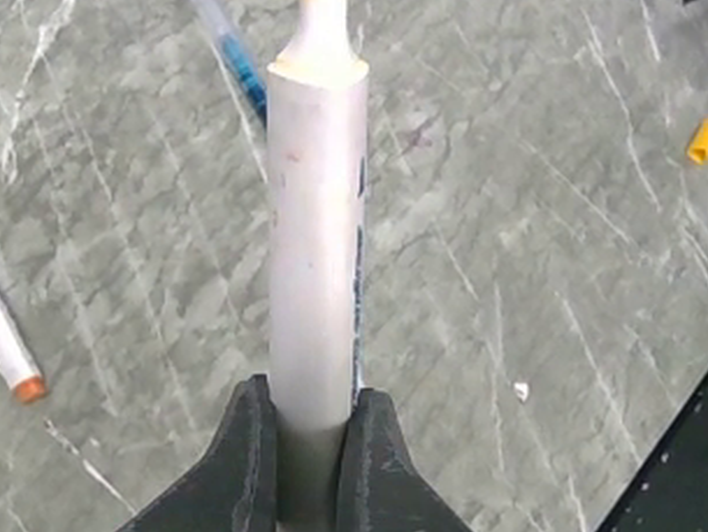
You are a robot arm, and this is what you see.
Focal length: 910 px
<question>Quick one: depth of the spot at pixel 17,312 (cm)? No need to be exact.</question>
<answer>37 centimetres</answer>
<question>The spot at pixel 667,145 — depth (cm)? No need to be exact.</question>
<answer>54 centimetres</answer>
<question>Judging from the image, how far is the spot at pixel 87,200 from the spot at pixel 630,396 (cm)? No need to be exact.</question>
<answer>29 centimetres</answer>
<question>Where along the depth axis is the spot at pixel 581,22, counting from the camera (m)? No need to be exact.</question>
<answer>0.55 metres</answer>
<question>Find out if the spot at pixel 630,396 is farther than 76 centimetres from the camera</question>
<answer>no</answer>
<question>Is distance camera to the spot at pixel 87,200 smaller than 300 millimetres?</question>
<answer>no</answer>
